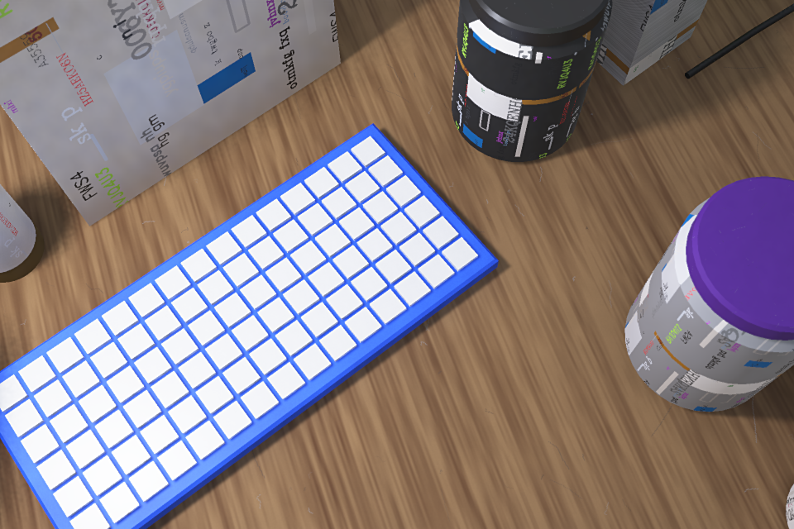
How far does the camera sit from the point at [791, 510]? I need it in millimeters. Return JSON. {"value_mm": 499}
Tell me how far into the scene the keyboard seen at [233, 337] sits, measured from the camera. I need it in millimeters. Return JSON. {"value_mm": 544}
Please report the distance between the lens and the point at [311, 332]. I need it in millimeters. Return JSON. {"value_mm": 545}
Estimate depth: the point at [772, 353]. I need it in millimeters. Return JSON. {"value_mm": 430}
